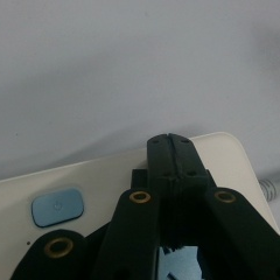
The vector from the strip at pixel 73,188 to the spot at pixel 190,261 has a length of five centimetres.
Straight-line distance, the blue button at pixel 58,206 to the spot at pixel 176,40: fourteen centimetres.
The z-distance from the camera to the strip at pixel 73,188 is ten centimetres.
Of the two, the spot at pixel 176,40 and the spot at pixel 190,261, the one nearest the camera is the spot at pixel 190,261.
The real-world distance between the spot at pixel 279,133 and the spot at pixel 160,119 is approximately nine centimetres.
